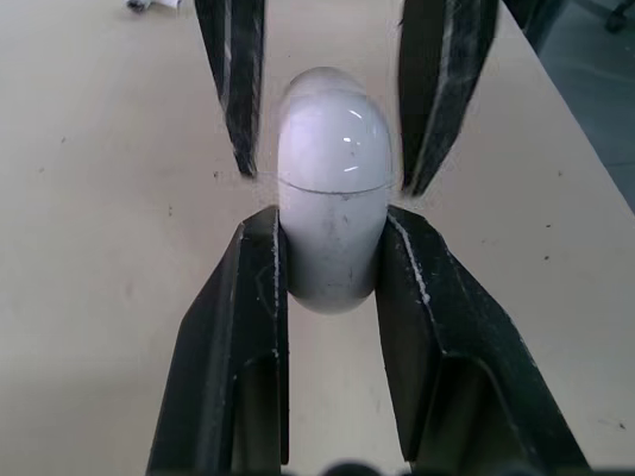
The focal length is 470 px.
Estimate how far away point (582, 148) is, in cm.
19.3
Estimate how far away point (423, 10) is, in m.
0.10
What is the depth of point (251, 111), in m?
0.10
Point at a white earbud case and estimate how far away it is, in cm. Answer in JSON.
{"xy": [332, 202], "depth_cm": 7.4}
